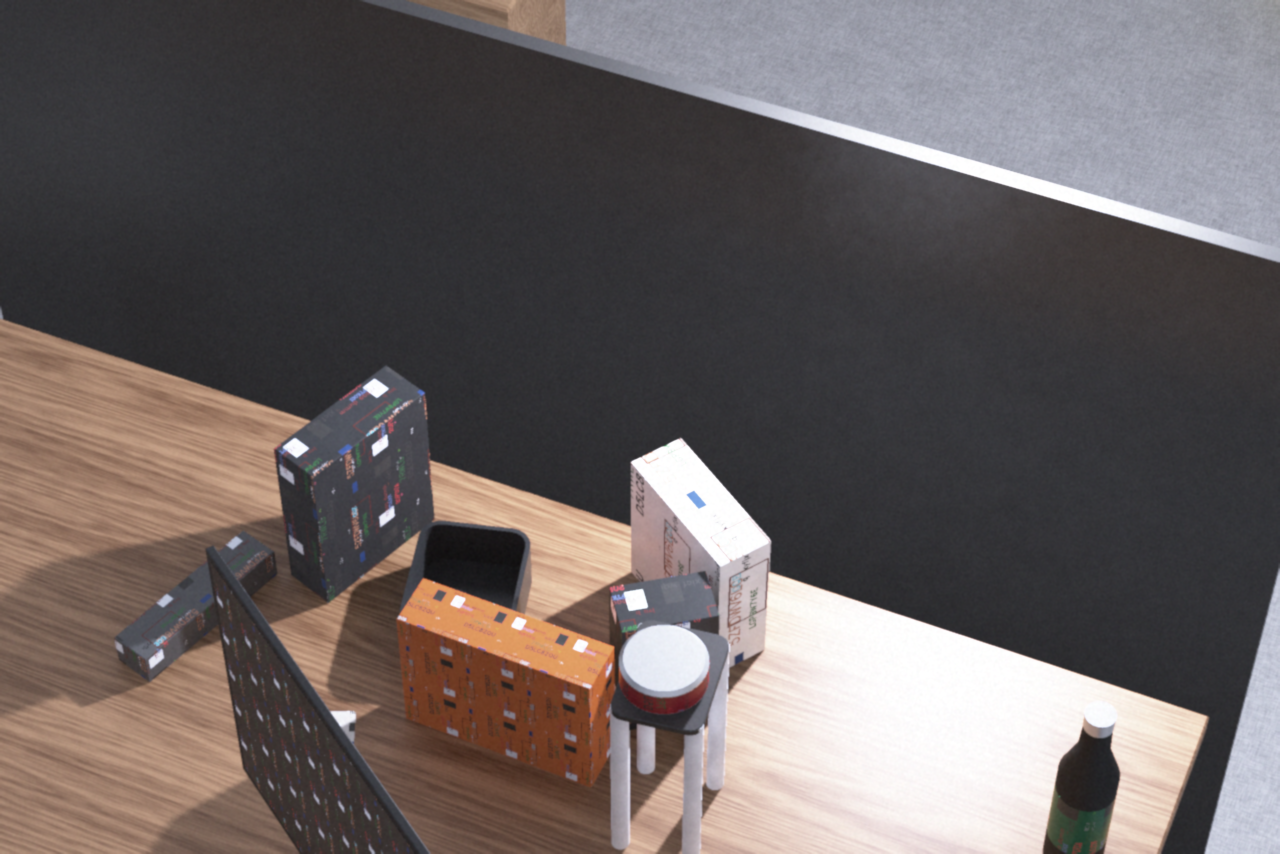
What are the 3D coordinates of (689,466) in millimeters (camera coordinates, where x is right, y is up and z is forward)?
(51, -41, 2967)

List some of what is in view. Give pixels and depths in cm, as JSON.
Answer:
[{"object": "box", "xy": [506, 681], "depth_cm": 284.3}]

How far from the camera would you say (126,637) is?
9.818 ft

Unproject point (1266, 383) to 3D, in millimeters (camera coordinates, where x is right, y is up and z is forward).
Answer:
(658, 46, 3023)

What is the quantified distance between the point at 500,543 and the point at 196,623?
1.089 feet

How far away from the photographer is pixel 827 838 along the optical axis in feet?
9.427

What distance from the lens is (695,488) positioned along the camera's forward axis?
294.7 cm

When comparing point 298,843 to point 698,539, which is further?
point 698,539

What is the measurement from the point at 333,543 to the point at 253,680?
1.427 ft

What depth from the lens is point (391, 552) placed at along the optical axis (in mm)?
3118

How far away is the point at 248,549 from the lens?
3073 millimetres

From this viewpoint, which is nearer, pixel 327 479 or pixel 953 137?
pixel 327 479

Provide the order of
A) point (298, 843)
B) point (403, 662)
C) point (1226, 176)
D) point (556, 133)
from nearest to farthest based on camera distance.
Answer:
point (298, 843) < point (403, 662) < point (556, 133) < point (1226, 176)

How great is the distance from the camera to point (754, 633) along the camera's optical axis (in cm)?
300.0

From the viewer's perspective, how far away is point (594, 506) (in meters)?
3.642

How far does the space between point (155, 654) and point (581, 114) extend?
2.449 feet

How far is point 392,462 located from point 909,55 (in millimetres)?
1983

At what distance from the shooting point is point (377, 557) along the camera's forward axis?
10.174ft
